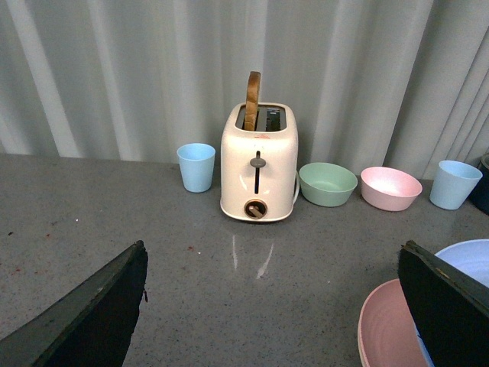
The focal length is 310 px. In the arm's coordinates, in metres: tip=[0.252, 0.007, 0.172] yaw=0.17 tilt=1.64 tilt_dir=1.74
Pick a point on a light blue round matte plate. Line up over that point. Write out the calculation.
Light blue round matte plate: at (467, 256)
Spot straight below the gripper: below the image
Offset right in the image ≈ 0.241 m
Offset up in the image ≈ 0.178 m
Image right, in the arm's axes = (cos(yaw), sin(yaw)) = (cos(0.17), sin(0.17)) = (0.986, 0.169)
Image up, in the arm's axes = (-sin(yaw), cos(yaw)) = (-0.169, 0.986)
Move = offset right * image right + offset up * image up = 0.241 * (0.986, 0.169) + 0.178 * (-0.169, 0.986) = (0.208, 0.216) m
Target = tip + move = (0.252, 0.007) + (0.208, 0.216) = (0.460, 0.223) m
Length of the move = sqrt(0.208^2 + 0.216^2) = 0.300 m
Lined up before moving (within 0.02 m)? 0.300 >= 0.02, so no
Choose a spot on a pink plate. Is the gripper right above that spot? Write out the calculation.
Pink plate: at (377, 315)
Spot straight below the gripper: below the image
Offset right in the image ≈ 0.157 m
Offset up in the image ≈ 0.172 m
Image right, in the arm's axes = (cos(yaw), sin(yaw)) = (cos(0.17), sin(0.17)) = (0.986, 0.169)
Image up, in the arm's axes = (-sin(yaw), cos(yaw)) = (-0.169, 0.986)
Move = offset right * image right + offset up * image up = 0.157 * (0.986, 0.169) + 0.172 * (-0.169, 0.986) = (0.126, 0.196) m
Target = tip + move = (0.252, 0.007) + (0.126, 0.196) = (0.378, 0.203) m
Length of the move = sqrt(0.126^2 + 0.196^2) = 0.233 m
Lined up (within 0.02 m)? 0.233 >= 0.02, so no
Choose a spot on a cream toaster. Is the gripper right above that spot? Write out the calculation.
Cream toaster: at (258, 153)
Spot straight below the gripper: below the image
Offset right in the image ≈ 0.020 m
Offset up in the image ≈ 0.368 m
Image right, in the arm's axes = (cos(yaw), sin(yaw)) = (cos(0.17), sin(0.17)) = (0.986, 0.169)
Image up, in the arm's axes = (-sin(yaw), cos(yaw)) = (-0.169, 0.986)
Move = offset right * image right + offset up * image up = 0.020 * (0.986, 0.169) + 0.368 * (-0.169, 0.986) = (-0.042, 0.366) m
Target = tip + move = (0.252, 0.007) + (-0.042, 0.366) = (0.210, 0.373) m
Length of the move = sqrt((-0.042)^2 + 0.366^2) = 0.368 m
Lined up (within 0.02 m)? 0.368 >= 0.02, so no
